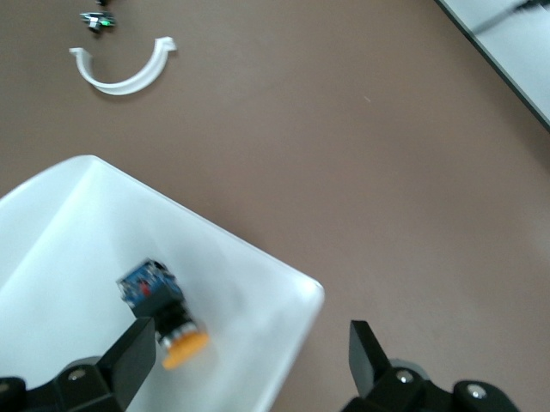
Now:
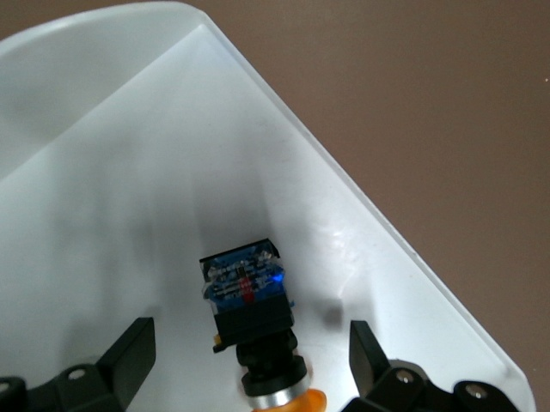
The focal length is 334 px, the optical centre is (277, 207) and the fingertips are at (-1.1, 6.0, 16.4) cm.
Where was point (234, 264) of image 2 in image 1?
[135, 279]
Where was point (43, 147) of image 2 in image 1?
[21, 262]
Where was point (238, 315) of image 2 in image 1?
[144, 305]
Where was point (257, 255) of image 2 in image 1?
[146, 270]
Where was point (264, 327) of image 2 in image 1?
[158, 305]
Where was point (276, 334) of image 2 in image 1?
[166, 307]
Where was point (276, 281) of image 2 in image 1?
[159, 280]
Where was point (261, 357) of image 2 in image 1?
[160, 321]
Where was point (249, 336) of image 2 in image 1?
[152, 312]
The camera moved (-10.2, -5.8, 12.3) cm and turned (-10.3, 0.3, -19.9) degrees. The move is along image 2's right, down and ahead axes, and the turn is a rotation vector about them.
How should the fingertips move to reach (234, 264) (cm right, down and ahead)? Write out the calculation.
Same point in image 1: (135, 279)
Lens distortion: small
Without the rotation = (135, 279) rotated by (10.3, -0.3, 19.9) degrees = (129, 167)
Disparity in x = 129 - 234 = -105 px
Pixels from centre = 129 - 277 = -148 px
Depth = (focal length * move right - pixels from centre * move ahead) / disparity = (334 * (-10.2) - (-148) * 12.3) / (-105) = (-3406.8 - (-1820.4)) / (-105) = -1586.4 / (-105) = 15.1 cm
Right of the camera = (x - centre x) * depth / focal length = (234 - 277) * 15.1 / 334 = -1.9 cm
Down from the camera = (y - centre y) * depth / focal length = (264 - 207) * 15.1 / 334 = 2.6 cm
Offset = (right, down, depth) - fingertips = (-1.9, 2.6, 15.1) - (-1.1, 6.0, 16.4) = (-0.8, -3.4, -1.3) cm
Between the fingers? no
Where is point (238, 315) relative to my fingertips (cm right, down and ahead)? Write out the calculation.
Same point in image 1: (144, 305)
Lens distortion: small
Without the rotation = (144, 305) rotated by (10.3, -0.3, 19.9) degrees = (130, 194)
Disparity in y = 194 - 315 = -121 px
Pixels from centre = 194 - 207 = -13 px
Depth = (focal length * move down - pixels from centre * move ahead) / disparity = (334 * (-5.8) - (-13) * 12.3) / (-121) = (-1937.2 - (-159.9)) / (-121) = -1777.3 / (-121) = 14.7 cm
Right of the camera = (x - centre x) * depth / focal length = (238 - 277) * 14.7 / 334 = -1.7 cm
Down from the camera = (y - centre y) * depth / focal length = (315 - 207) * 14.7 / 334 = 4.8 cm
Offset = (right, down, depth) - fingertips = (-1.7, 4.8, 14.7) - (-1.1, 6.0, 16.4) = (-0.6, -1.2, -1.7) cm
Between the fingers? maybe
